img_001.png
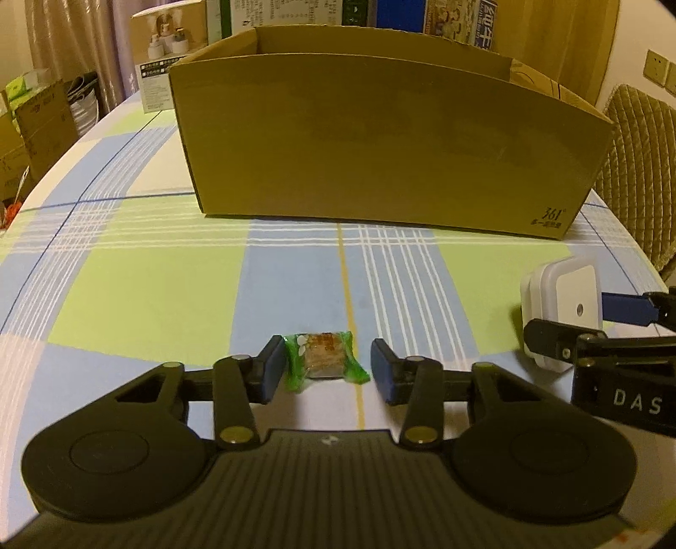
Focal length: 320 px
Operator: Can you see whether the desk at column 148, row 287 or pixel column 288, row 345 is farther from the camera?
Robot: the desk at column 148, row 287
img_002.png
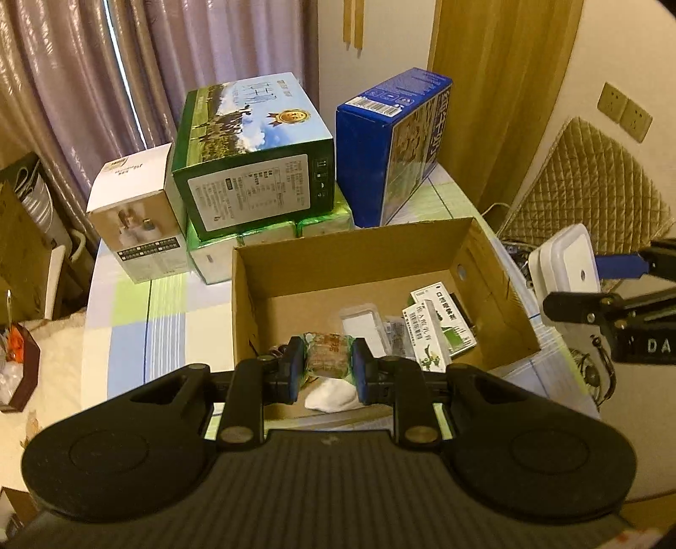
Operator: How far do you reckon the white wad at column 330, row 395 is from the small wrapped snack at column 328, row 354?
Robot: 0.243 meters
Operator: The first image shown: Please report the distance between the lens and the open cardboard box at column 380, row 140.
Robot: 0.188 meters
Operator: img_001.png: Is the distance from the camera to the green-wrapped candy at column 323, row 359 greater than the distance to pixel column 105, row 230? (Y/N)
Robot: N
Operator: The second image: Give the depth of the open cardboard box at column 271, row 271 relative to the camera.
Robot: 0.421 meters
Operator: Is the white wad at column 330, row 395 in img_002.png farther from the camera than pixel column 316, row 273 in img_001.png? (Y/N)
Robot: Y
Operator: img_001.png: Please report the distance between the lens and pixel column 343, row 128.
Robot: 0.183 meters
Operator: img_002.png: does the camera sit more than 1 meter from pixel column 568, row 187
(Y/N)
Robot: N
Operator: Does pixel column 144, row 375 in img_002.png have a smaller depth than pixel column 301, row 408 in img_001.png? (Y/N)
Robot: N
